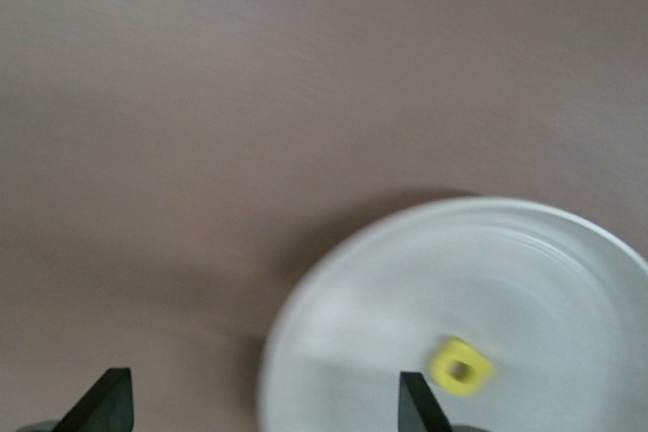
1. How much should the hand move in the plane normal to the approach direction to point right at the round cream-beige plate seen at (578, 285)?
14.4 centimeters to the right / 2.1 centimeters up
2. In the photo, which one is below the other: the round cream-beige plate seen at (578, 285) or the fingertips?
The fingertips
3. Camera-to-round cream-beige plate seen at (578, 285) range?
Around 21.4 centimeters
